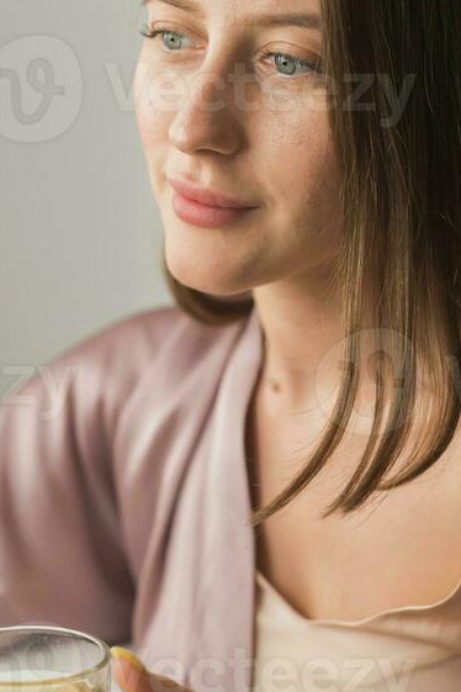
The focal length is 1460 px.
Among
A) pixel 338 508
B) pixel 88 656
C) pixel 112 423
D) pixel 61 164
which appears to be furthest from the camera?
pixel 61 164

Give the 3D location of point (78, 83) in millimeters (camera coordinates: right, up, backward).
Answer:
(-173, 299, -1675)

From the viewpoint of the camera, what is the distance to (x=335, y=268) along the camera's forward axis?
2.82ft

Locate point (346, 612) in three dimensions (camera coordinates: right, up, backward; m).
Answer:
(0.07, -0.16, -0.88)

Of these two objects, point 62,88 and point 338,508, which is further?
point 62,88

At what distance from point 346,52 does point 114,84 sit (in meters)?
0.93

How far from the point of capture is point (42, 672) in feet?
2.34

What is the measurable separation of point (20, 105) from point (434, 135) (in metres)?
0.97

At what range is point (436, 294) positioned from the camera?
83 centimetres

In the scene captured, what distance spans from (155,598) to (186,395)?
0.47ft

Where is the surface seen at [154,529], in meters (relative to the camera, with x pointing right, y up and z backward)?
(-0.05, -0.13, -1.00)

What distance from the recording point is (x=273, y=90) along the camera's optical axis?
0.78 metres

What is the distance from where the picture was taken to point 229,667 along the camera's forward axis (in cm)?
90

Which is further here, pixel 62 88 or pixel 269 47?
pixel 62 88

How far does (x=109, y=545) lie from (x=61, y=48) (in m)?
0.78

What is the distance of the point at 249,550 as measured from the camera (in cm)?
91

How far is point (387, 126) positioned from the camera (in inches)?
30.4

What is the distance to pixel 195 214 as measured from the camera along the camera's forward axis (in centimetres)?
81

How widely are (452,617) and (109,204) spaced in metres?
0.97

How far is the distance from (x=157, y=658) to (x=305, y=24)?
435 millimetres

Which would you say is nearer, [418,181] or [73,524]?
[418,181]

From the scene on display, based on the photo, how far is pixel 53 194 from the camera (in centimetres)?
171

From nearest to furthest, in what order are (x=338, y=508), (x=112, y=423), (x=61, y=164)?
(x=338, y=508) → (x=112, y=423) → (x=61, y=164)
